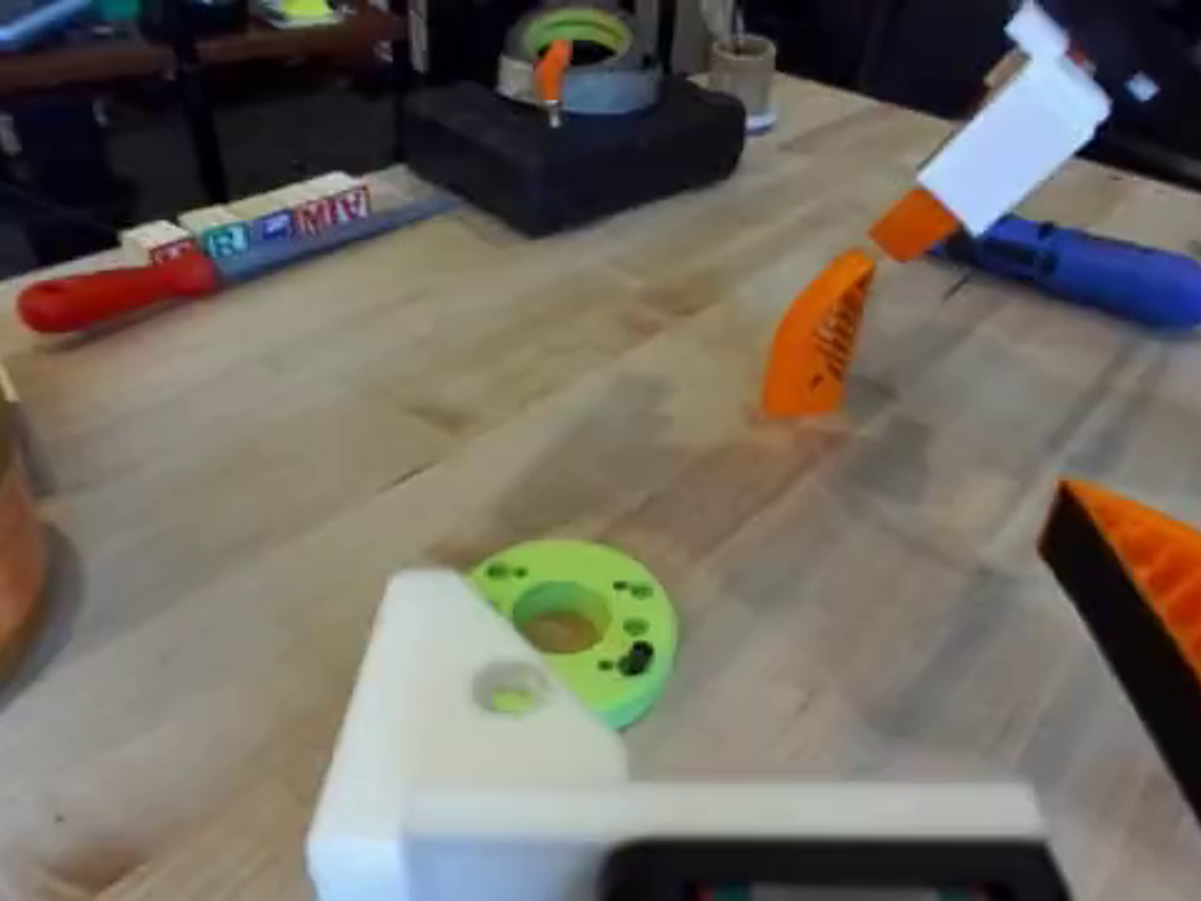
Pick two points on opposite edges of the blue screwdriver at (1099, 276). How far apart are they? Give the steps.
True size: about 4.5 cm
Opposite edges: (1093, 306), (1109, 238)
Size in the image = sqrt((1109 - 1093)^2 + (306 - 238)^2) = 70 px
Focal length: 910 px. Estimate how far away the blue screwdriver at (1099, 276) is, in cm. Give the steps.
Distance from the camera = focal length * true size / size in the image = 910 * 4.5 / 70 = 58.5 cm
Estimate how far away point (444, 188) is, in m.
0.70
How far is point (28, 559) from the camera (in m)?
0.32
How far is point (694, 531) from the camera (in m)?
0.42
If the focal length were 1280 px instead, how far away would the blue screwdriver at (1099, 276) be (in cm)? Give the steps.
Distance from the camera = focal length * true size / size in the image = 1280 * 4.5 / 70 = 82.3 cm
